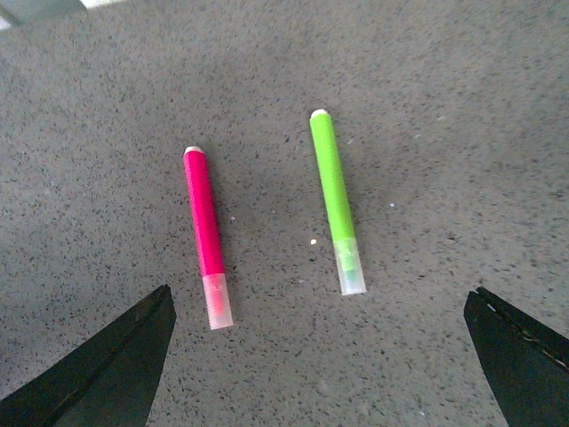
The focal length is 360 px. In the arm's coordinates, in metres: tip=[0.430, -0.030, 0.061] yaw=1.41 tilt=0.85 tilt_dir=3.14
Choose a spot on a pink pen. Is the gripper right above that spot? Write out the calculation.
Pink pen: pixel (208, 242)
Going straight down, the gripper lands at: (332, 317)
Offset right in the picture ≈ -0.081 m
Offset up in the picture ≈ 0.048 m
Picture right, in the arm's axes = (cos(yaw), sin(yaw)) = (cos(1.41), sin(1.41)) = (0.160, 0.987)
Picture up, in the arm's axes = (-sin(yaw), cos(yaw)) = (-0.987, 0.160)
Move = offset right · picture right + offset up · picture up = -0.081 · (0.160, 0.987) + 0.048 · (-0.987, 0.160) = (-0.060, -0.072) m
Goal = tip + move = (0.430, -0.030) + (-0.060, -0.072) = (0.370, -0.102) m
Distance to move = √((-0.060)² + (-0.072)²) = 0.094 m
Lined up (within 0.02 m)? 0.094 ≥ 0.02, so no
